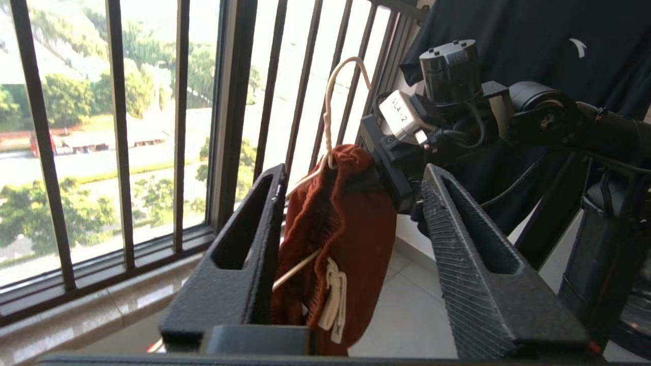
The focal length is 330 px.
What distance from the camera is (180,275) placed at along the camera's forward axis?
971 mm
